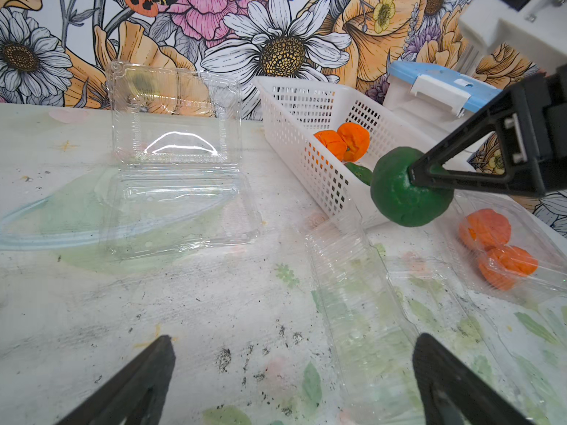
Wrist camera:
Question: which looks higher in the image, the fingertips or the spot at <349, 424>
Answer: The fingertips are higher in the image.

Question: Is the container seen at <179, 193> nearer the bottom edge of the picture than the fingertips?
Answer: No.

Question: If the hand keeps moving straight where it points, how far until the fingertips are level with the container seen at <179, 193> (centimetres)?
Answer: About 24.2 cm, forward only.

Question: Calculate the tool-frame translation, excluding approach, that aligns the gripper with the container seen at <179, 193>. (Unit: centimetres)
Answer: Shift 15.8 cm left and 4.1 cm down.

